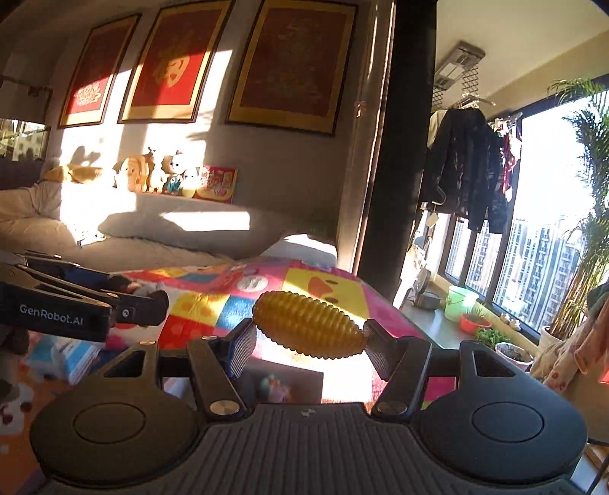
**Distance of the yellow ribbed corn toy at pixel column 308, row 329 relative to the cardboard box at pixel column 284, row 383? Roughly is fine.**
Around 0.3 metres

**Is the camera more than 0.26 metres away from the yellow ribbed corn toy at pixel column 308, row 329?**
Nope

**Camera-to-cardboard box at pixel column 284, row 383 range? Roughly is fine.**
Around 0.4 metres

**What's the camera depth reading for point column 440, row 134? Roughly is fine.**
Around 1.6 metres

